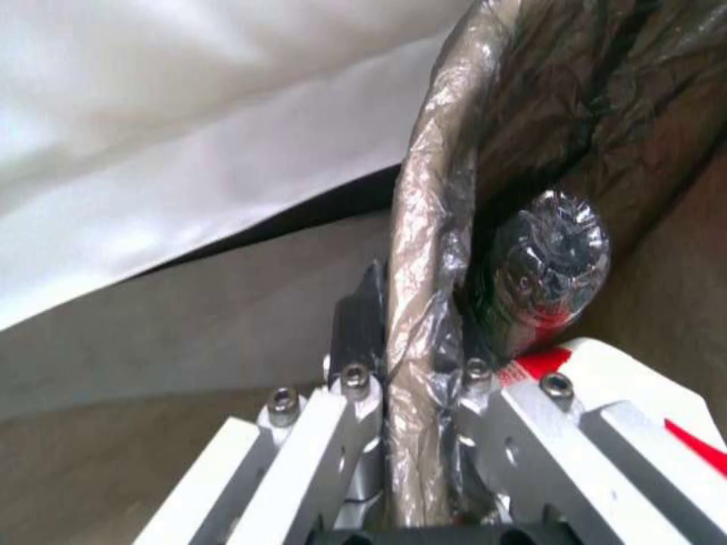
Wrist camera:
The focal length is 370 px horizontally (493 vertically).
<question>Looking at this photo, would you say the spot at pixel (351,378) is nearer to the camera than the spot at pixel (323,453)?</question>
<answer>no</answer>
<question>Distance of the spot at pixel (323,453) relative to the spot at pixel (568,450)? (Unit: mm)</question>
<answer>~48 mm</answer>
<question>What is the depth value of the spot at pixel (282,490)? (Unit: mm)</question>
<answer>~70 mm</answer>
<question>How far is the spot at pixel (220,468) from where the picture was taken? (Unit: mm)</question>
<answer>~77 mm</answer>
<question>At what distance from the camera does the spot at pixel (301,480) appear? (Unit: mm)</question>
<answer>~72 mm</answer>
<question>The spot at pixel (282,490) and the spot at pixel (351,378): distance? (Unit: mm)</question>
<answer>~32 mm</answer>
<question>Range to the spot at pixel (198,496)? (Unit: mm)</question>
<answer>~72 mm</answer>
